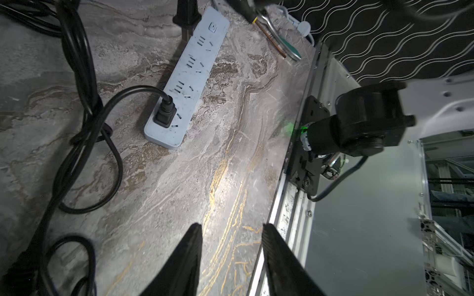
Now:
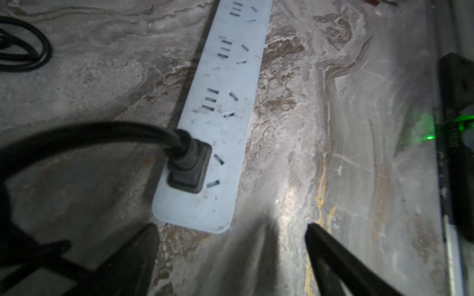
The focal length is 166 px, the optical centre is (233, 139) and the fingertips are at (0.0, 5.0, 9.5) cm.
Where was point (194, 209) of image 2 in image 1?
[164, 134]
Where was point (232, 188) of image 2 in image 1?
[183, 131]
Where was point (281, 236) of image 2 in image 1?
[204, 162]
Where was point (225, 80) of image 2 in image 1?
[188, 79]
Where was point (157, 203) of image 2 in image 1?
[147, 127]
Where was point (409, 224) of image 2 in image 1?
[266, 169]
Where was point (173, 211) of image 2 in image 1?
[154, 132]
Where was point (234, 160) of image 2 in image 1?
[186, 118]
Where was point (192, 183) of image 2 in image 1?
[165, 122]
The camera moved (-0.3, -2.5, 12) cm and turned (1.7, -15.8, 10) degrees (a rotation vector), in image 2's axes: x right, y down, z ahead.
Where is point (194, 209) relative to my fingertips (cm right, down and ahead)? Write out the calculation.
In image 1: (164, 134)
Lens distortion: small
Without the rotation = (164, 134) rotated by (-1.7, 15.8, -10) degrees = (214, 147)
Shift in y = 147 − 209 = -62 px
Pixels from centre = 147 − 139 = 8 px
Depth = (focal length × move down − pixels from centre × move ahead) ÷ shift = (166 × (-2.5) − 8 × 12) ÷ (-62) = (-415 − 96) ÷ (-62) = -511 ÷ (-62) = 8.2 cm
Right of the camera ≈ -1.9 cm
Down from the camera ≈ 3.3 cm
From the fingertips = (right, down, depth) − fingertips = (-1.9, 3.3, 8.2) − (0.0, 5.0, 9.5) = (-1.9, -1.7, -1.3) cm
Is that point where the fingertips would close? no
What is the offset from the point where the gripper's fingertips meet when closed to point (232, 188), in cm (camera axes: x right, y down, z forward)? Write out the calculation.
In image 1: (183, 131)
Lens distortion: small
Without the rotation = (183, 131) rotated by (-1.7, 15.8, -10) degrees = (230, 141)
Shift in y = 141 − 188 = -47 px
Pixels from centre = 141 − 139 = 2 px
Depth = (focal length × move down − pixels from centre × move ahead) ÷ shift = (166 × (-2.5) − 2 × 12) ÷ (-47) = (-415 − 24) ÷ (-47) = -439 ÷ (-47) = 9.3 cm
Right of the camera ≈ 0.0 cm
Down from the camera ≈ 2.6 cm
From the fingertips = (right, down, depth) − fingertips = (0.0, 2.6, 9.3) − (0.0, 5.0, 9.5) = (0.0, -2.4, -0.2) cm
Is that point where the fingertips would close? no
